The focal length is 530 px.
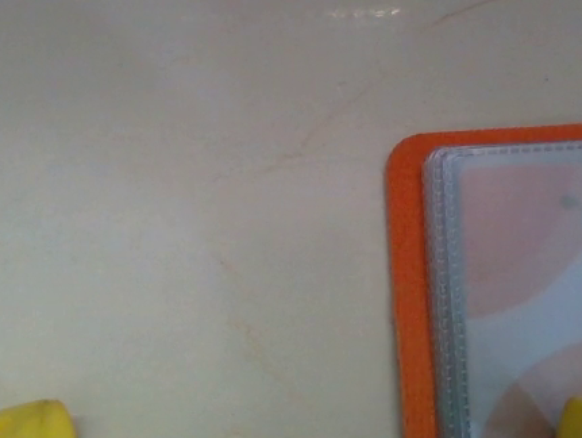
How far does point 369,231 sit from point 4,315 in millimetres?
70

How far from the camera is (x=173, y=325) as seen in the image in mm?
100

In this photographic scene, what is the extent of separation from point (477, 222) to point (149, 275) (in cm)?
6.4

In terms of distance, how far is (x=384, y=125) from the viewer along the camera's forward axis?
10.5cm

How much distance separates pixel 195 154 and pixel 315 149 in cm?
2.3

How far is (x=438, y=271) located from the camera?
101 millimetres

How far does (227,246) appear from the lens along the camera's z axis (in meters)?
0.102

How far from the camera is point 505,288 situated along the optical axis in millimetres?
102

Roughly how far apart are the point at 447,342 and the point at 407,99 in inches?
1.90

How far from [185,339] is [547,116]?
3.31 inches

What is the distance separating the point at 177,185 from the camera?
10.3 cm

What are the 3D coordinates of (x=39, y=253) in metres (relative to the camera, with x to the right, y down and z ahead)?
(-0.047, 0.006, 0.101)

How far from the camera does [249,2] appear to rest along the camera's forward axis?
0.107m

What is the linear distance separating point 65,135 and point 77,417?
53 mm

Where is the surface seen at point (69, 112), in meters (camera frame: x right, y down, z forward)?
(-0.043, -0.020, 0.104)

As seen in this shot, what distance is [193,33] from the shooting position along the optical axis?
0.348ft

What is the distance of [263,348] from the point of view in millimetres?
100

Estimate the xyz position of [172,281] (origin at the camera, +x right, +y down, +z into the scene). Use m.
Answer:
(-0.022, 0.012, 0.101)
